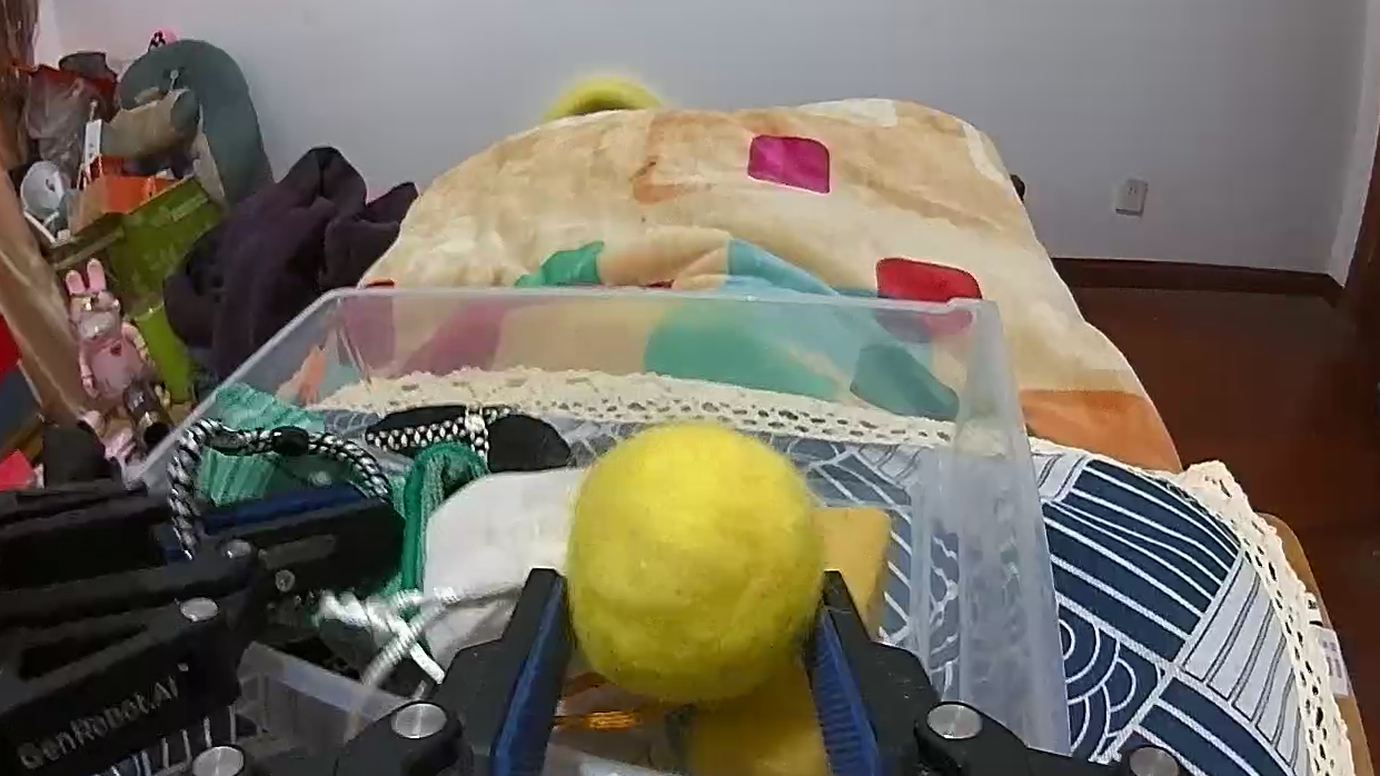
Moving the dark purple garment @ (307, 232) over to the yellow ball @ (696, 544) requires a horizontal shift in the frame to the right.
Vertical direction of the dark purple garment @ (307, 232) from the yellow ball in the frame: up
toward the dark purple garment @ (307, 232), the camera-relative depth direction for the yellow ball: farther
